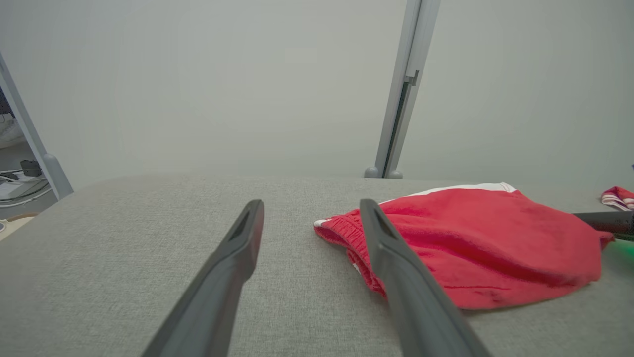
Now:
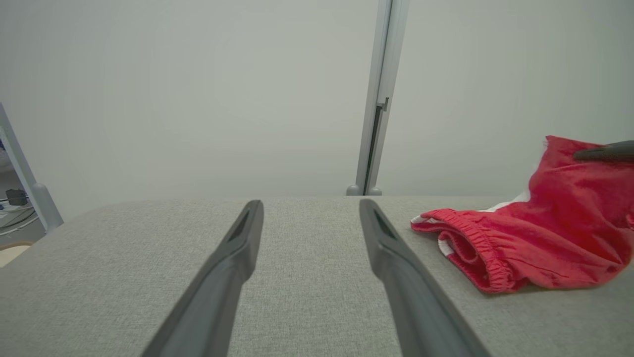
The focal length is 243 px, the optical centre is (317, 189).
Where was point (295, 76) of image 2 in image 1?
[315, 43]
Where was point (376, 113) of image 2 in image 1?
[403, 88]
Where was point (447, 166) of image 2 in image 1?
[475, 150]
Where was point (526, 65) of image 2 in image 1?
[576, 39]
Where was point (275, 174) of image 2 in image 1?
[289, 151]
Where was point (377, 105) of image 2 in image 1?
[405, 80]
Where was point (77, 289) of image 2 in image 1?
[72, 269]
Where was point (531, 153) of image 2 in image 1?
[570, 140]
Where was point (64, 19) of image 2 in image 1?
out of view
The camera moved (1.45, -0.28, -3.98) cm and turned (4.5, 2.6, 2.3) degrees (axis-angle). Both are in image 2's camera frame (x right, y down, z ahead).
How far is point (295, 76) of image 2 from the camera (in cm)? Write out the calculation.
In image 1: (315, 43)
Lens distortion: small
Without the rotation = (315, 43) rotated by (-4.5, -2.6, -2.3) degrees = (299, 68)
Parallax in y = 68 − 76 = -8 px, too small to triangulate
Estimated depth ≈ 61.7 cm
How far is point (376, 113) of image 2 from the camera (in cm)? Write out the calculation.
In image 1: (403, 88)
Lens distortion: small
Without the rotation = (403, 88) rotated by (-4.5, -2.6, -2.3) degrees = (385, 108)
Parallax in x = 385 − 376 = 9 px, too small to triangulate
Estimated depth ≈ 68.7 cm
